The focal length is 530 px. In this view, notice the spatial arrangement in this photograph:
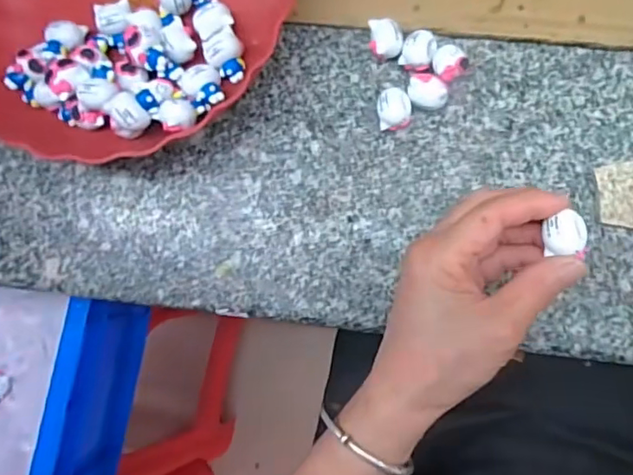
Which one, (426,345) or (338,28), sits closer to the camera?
(426,345)

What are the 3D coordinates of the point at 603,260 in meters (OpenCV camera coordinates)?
(0.179, 0.013, 0.320)

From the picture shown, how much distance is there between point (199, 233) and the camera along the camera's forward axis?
0.36m

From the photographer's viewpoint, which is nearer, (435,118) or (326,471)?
(326,471)

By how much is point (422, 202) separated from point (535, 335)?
10.7cm

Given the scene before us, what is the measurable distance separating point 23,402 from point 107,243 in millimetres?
318

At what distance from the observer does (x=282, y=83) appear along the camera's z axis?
36.3 centimetres

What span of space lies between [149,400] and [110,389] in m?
0.51

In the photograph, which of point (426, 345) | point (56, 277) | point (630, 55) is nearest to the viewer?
point (426, 345)

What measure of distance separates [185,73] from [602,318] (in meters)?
0.31

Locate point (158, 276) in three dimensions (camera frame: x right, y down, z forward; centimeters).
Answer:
(-10.4, 2.4, 36.9)

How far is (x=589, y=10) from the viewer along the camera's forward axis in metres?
0.33

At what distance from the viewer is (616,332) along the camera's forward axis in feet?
1.04

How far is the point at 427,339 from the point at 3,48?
348mm

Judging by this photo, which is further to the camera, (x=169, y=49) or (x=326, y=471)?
(x=169, y=49)

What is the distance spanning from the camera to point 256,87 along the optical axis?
366mm

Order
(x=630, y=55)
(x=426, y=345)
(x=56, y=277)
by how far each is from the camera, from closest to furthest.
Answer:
(x=426, y=345), (x=630, y=55), (x=56, y=277)

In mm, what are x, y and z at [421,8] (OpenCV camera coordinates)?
(72, -158, 344)

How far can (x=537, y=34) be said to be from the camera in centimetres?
32.9

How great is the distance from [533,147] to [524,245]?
8.0 centimetres

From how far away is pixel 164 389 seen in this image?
1091 mm

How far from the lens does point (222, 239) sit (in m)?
0.36

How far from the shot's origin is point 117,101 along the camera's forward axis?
13.23 inches
